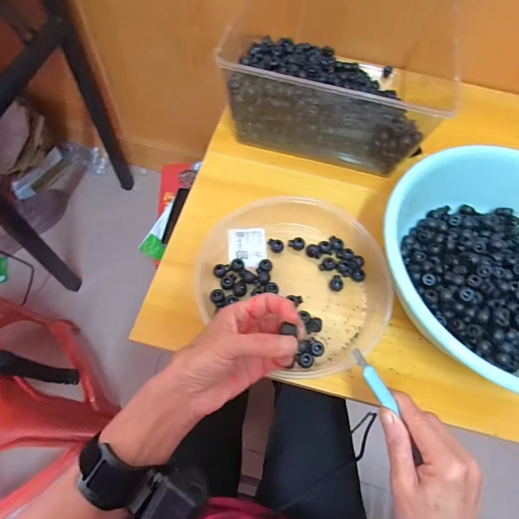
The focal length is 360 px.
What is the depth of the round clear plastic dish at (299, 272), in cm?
45.2
